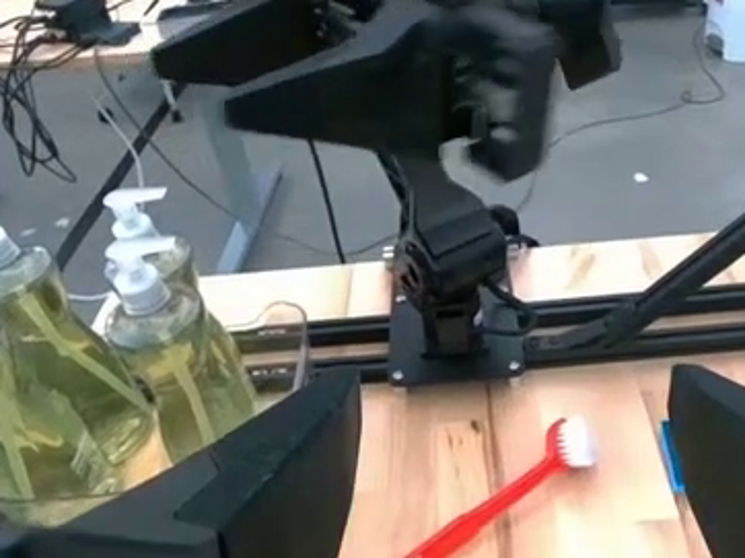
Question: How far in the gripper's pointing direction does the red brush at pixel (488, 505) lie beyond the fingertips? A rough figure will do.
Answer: 32 cm.

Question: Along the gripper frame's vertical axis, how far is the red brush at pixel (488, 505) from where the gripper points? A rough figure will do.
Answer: 28 cm down.

